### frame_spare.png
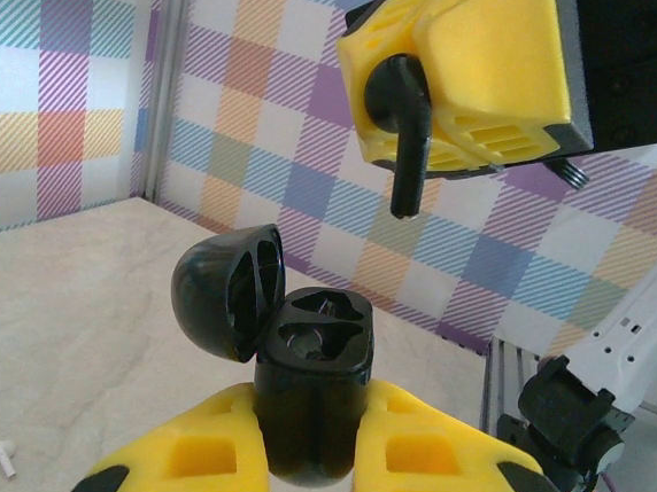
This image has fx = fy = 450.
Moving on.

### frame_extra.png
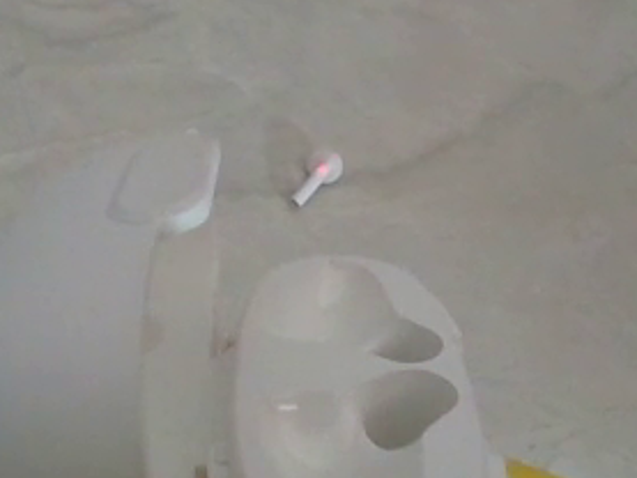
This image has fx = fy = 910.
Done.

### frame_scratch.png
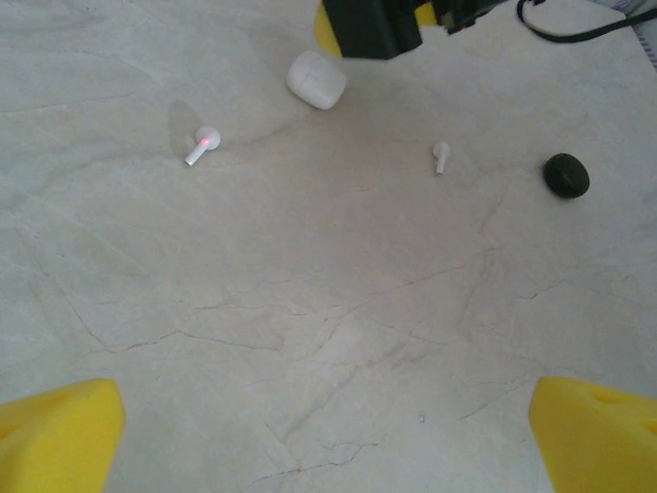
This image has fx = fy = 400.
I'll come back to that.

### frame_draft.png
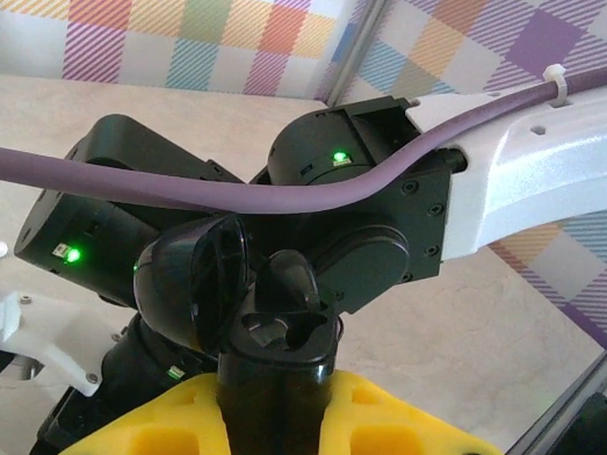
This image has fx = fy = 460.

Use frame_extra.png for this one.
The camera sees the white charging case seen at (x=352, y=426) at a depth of 7 centimeters.
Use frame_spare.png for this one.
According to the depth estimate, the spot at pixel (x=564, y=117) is 9 centimeters from the camera.
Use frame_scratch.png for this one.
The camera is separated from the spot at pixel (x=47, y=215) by 22 centimeters.
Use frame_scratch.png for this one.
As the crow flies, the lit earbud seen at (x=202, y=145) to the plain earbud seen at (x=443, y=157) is 21 centimeters.
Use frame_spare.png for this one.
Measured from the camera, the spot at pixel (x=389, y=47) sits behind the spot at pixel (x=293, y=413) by 2 centimeters.
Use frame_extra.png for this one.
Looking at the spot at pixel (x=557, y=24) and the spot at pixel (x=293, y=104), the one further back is the spot at pixel (x=557, y=24).
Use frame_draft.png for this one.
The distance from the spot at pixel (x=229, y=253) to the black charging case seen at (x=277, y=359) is 3 centimeters.
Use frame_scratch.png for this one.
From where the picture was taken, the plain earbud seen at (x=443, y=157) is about 36 centimeters away.
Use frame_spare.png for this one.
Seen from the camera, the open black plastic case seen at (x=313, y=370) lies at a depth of 7 centimeters.
